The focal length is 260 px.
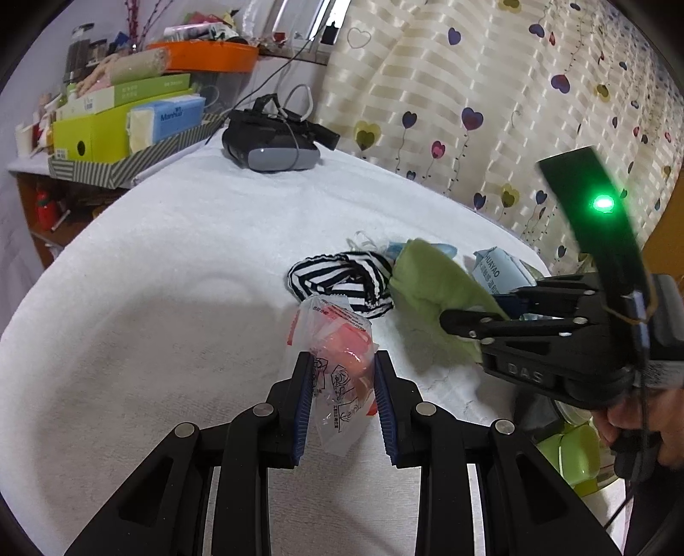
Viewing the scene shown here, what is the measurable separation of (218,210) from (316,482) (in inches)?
9.75

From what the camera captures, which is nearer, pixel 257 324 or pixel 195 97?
pixel 257 324

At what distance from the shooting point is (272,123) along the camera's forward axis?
0.980ft

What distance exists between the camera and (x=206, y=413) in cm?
11.8

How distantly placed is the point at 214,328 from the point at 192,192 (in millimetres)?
184

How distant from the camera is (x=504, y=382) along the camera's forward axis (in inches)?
7.93

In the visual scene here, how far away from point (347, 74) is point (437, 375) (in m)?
0.565

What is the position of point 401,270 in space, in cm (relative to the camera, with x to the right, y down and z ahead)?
(4.3, -1.4, 18.6)

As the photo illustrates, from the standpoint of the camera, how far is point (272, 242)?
0.230 m

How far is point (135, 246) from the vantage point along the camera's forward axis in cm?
17.2

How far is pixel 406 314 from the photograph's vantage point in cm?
22.2

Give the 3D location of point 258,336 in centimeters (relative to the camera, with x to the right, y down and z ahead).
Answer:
(-5.3, 3.0, 16.2)

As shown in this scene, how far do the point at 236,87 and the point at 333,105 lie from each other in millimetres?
312

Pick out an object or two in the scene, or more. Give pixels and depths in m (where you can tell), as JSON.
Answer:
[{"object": "heart-print curtain", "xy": [491, 107], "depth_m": 0.472}, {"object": "dark VR headset", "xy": [273, 141], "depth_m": 0.300}, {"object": "striped tray", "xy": [111, 174]}, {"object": "white towel", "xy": [170, 299], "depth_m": 0.156}]

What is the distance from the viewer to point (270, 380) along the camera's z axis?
145 mm

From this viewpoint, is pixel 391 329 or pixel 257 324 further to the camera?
pixel 391 329

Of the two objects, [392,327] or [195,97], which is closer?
[392,327]

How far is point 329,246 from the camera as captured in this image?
251mm
